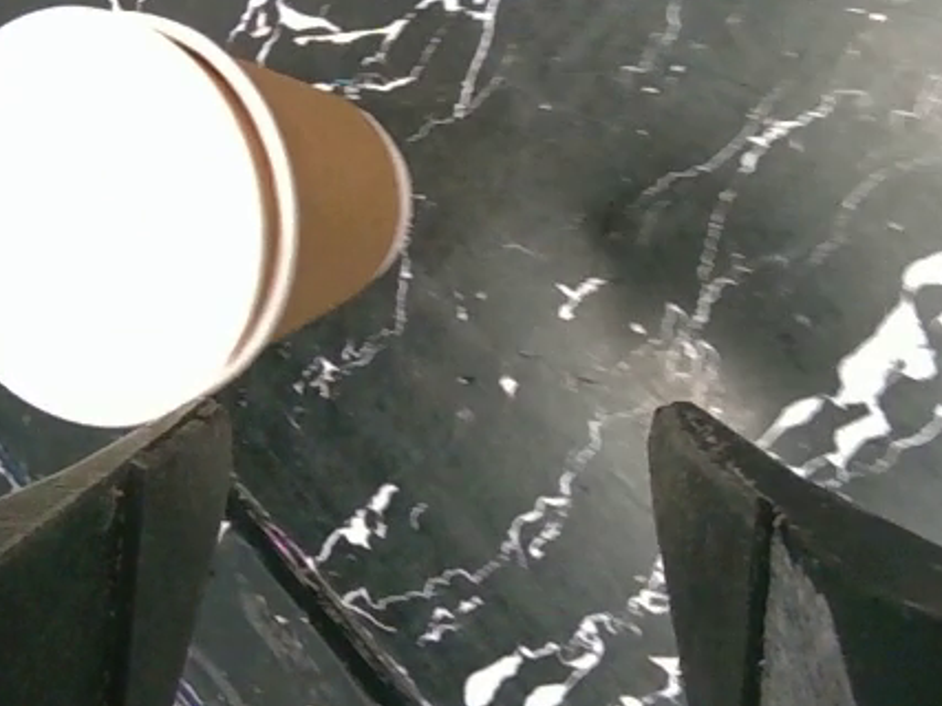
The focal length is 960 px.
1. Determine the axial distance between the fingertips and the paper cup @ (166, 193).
Approx. 6.0 cm.
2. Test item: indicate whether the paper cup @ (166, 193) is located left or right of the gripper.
Left.
